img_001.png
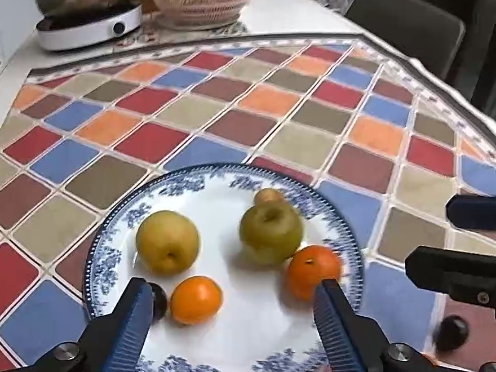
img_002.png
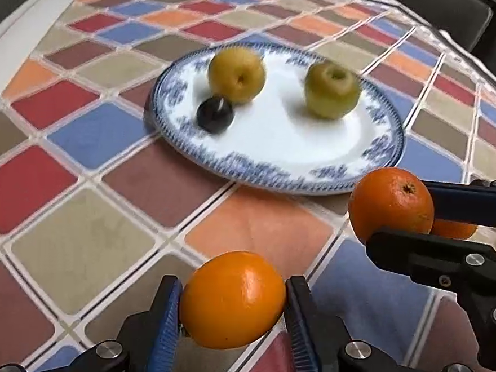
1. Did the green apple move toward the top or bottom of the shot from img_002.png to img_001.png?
Bottom
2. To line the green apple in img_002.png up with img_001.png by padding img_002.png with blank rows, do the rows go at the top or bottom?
Top
